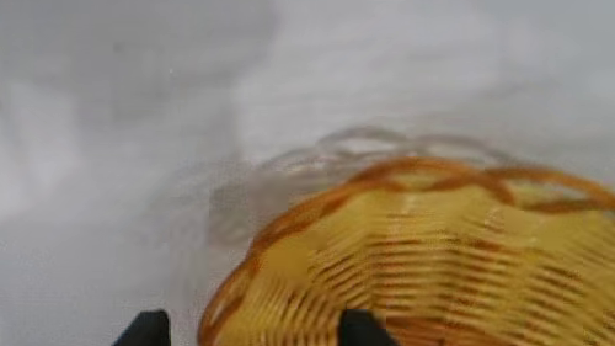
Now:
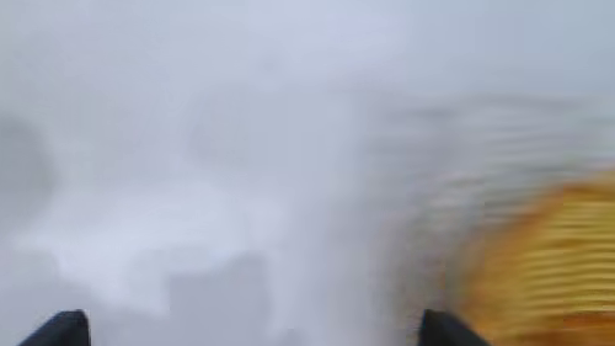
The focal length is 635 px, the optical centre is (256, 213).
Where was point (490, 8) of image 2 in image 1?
out of view
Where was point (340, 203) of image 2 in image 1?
out of view
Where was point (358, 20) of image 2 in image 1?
out of view
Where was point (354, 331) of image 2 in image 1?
out of view
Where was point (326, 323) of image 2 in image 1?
out of view
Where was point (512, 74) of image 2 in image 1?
out of view
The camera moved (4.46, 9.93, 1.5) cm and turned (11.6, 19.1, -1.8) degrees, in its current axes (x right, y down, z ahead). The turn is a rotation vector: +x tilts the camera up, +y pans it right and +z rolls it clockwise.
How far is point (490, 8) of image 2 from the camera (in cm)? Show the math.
Match in image 1: out of view, so can't triangulate
Depth ≈ 22.6 cm
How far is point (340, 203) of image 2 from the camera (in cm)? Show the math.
Match in image 1: out of view, so can't triangulate
Depth ≈ 20.3 cm
